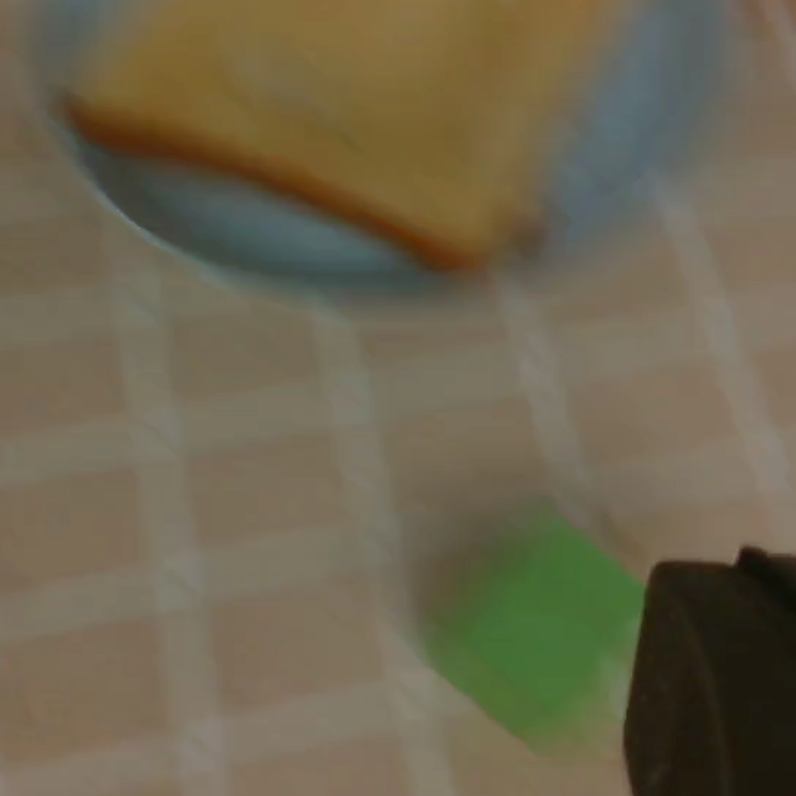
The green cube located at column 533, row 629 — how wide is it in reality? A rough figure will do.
0.04 m
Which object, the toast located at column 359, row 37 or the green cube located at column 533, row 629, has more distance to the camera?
The toast
